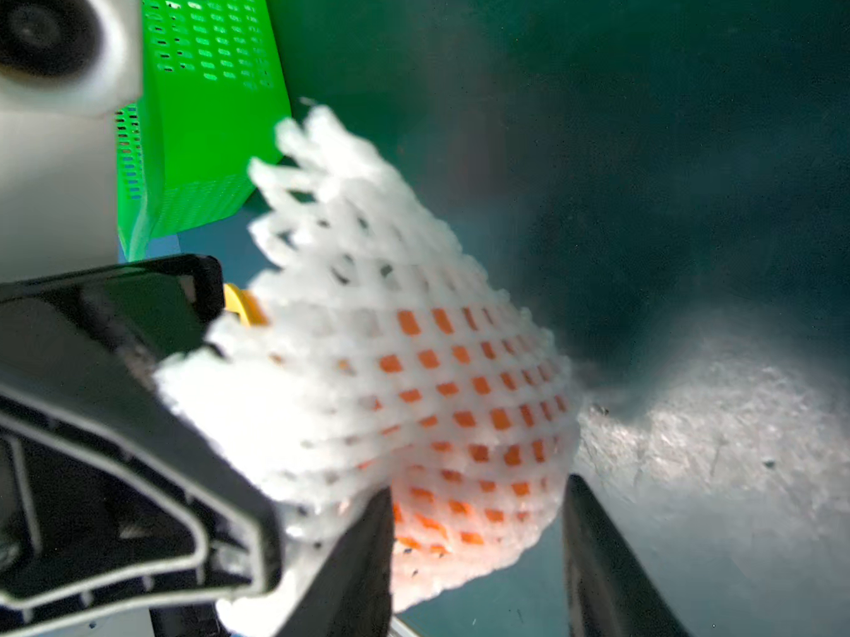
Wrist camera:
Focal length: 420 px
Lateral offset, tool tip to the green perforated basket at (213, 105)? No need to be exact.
6 inches left
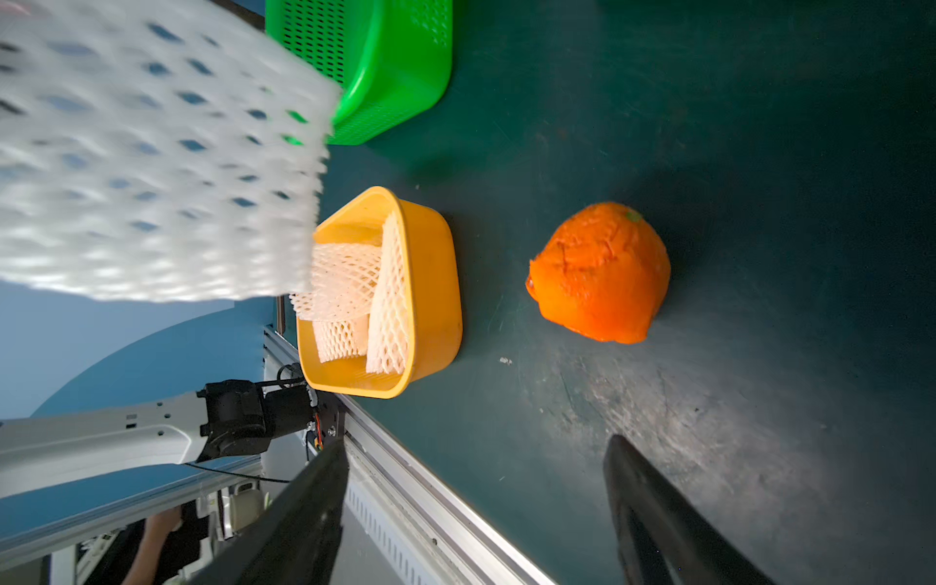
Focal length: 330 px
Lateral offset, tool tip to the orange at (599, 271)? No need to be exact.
2 inches right
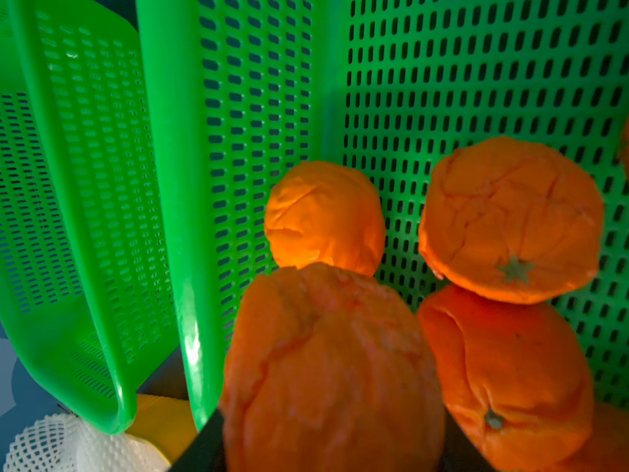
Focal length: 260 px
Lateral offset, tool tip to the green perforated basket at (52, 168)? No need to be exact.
7 inches left
